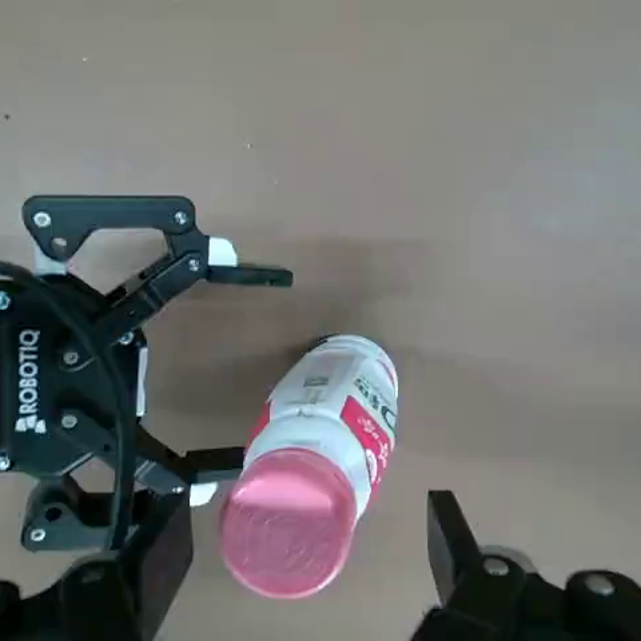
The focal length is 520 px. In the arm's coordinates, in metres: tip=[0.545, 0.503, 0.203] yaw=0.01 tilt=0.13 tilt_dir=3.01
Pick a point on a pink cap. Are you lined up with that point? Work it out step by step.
Pink cap: pixel (285, 524)
Where the gripper would land: (313, 503)
Offset right in the image ≈ -0.006 m
Offset up in the image ≈ -0.001 m
Image right, in the arm's axes = (cos(yaw), sin(yaw)) = (cos(0.01), sin(0.01)) = (1.000, 0.010)
Image up, in the arm's axes = (-sin(yaw), cos(yaw)) = (-0.010, 1.000)
Move = offset right × image right + offset up × image up = -0.006 × (1.000, 0.010) + (-0.001) × (-0.010, 1.000) = (-0.006, -0.001) m
New position = tip + move = (0.545, 0.503) + (-0.006, -0.001) = (0.539, 0.502) m
Length of the move = √((-0.006)² + (-0.001)²) = 0.006 m
Lined up (within 0.02 m)? 0.006 < 0.02, so yes
